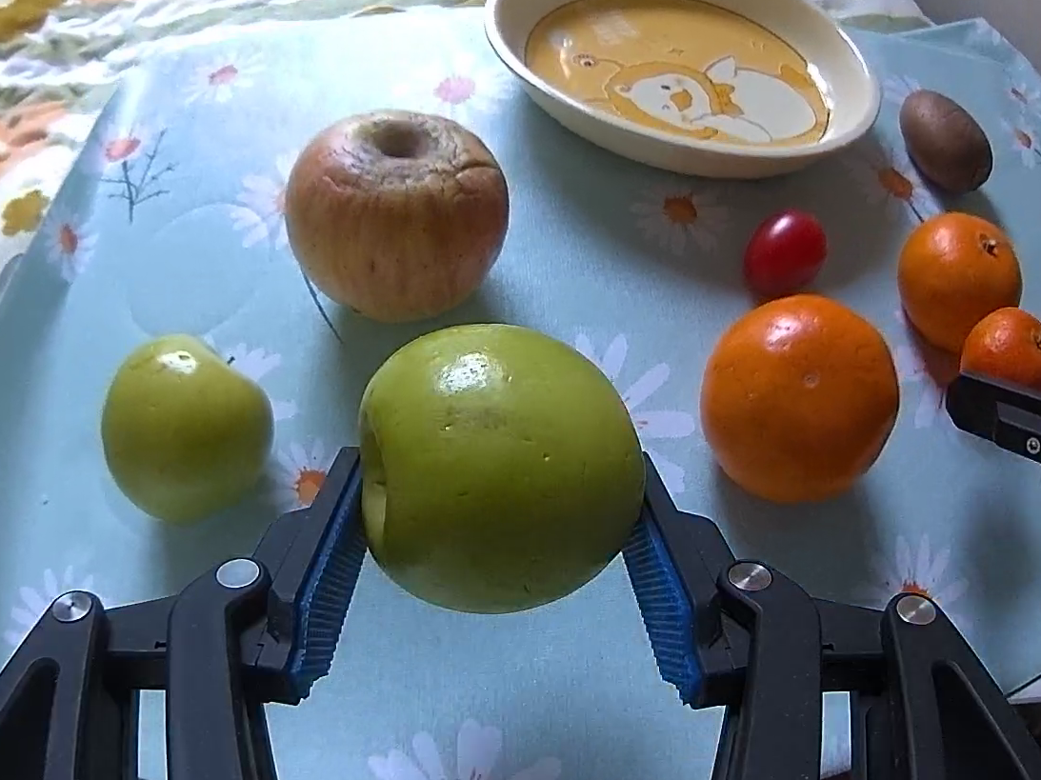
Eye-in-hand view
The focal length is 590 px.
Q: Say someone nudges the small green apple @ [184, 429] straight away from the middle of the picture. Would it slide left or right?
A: Left.
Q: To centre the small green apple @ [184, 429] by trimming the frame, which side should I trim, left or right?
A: Right.
